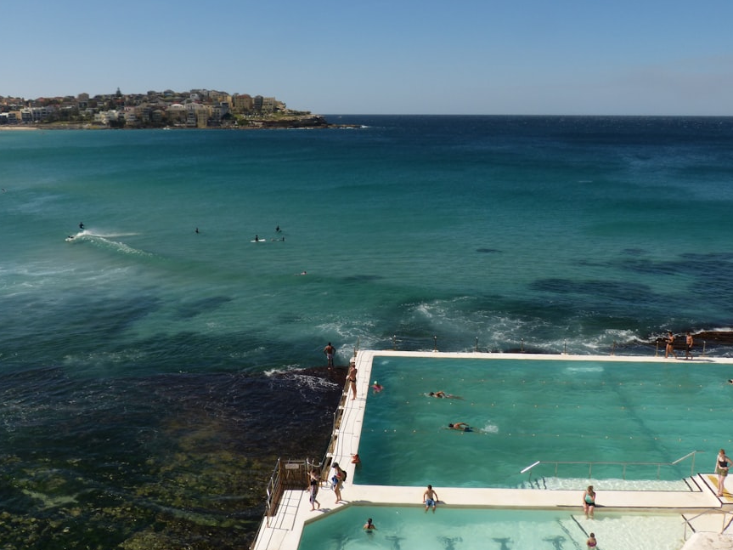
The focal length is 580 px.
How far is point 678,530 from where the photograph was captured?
16.1m

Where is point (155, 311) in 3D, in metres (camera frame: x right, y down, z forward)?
(-13.23, 2.28, 36.06)

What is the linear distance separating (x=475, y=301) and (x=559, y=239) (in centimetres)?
2097

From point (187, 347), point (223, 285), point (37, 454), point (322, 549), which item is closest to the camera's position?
point (322, 549)

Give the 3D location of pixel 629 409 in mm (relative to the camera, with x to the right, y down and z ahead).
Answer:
(10270, 5234, 22800)

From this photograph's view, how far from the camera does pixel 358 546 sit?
15831 millimetres

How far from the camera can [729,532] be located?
15.5m

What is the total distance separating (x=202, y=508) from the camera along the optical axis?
19.1 m

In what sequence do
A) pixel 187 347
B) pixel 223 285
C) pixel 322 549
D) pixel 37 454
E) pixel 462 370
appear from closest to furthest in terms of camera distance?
pixel 322 549
pixel 37 454
pixel 462 370
pixel 187 347
pixel 223 285

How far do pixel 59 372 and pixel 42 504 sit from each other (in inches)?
407

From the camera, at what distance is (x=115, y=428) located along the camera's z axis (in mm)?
23585

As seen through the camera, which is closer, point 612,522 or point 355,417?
point 612,522

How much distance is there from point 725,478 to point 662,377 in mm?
8011

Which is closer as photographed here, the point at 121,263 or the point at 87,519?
the point at 87,519

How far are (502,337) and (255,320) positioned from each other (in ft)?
47.3

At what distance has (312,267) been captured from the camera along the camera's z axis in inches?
1798

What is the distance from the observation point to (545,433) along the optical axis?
21347 millimetres

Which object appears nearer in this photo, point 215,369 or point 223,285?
point 215,369

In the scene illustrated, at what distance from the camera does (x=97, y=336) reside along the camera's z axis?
32.3m

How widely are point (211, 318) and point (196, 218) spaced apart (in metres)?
32.3

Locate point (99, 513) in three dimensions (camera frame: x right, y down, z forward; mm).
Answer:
(-8667, 7726, 18779)

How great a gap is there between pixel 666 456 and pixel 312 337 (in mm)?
18257

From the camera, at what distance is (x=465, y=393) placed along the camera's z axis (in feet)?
79.2
